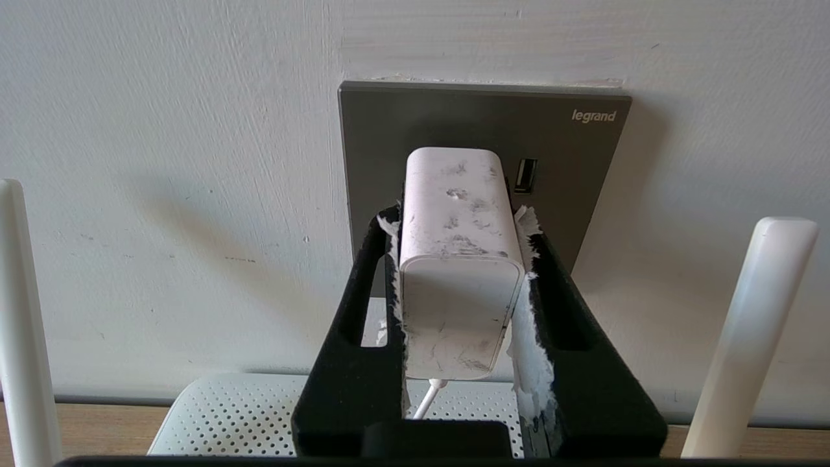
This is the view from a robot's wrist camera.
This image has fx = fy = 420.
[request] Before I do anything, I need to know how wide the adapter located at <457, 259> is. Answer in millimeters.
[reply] Just about 29 mm.
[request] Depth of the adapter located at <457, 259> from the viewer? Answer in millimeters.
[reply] Close to 97 mm.
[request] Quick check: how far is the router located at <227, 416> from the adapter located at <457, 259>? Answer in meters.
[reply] Straight line: 0.179 m.
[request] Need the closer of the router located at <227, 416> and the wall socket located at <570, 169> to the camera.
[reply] The closer one is the wall socket.
